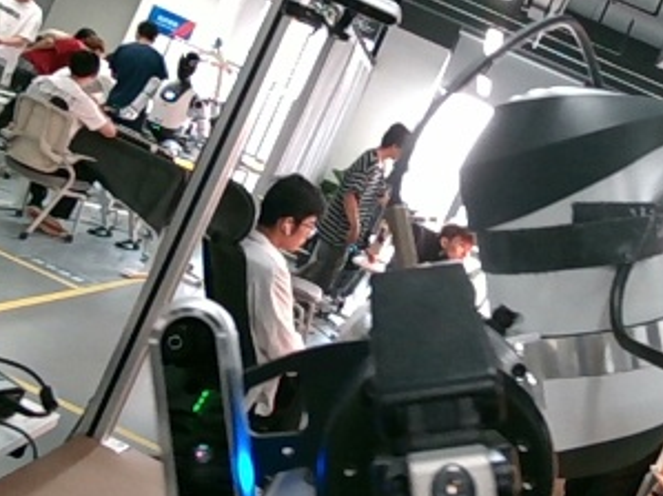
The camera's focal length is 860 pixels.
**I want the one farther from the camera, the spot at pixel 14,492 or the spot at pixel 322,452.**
spot at pixel 14,492

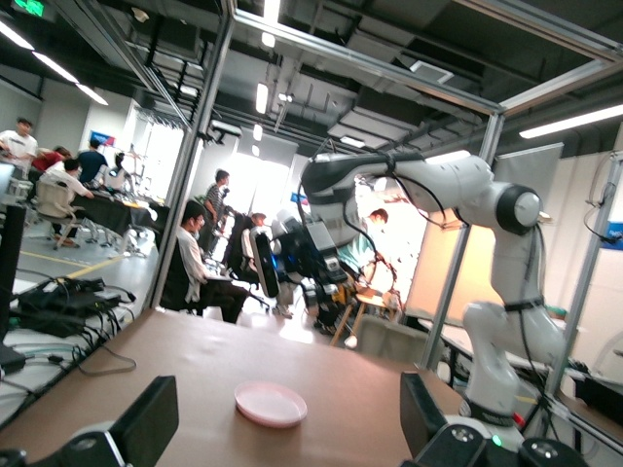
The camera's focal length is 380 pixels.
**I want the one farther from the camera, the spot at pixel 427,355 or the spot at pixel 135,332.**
spot at pixel 427,355

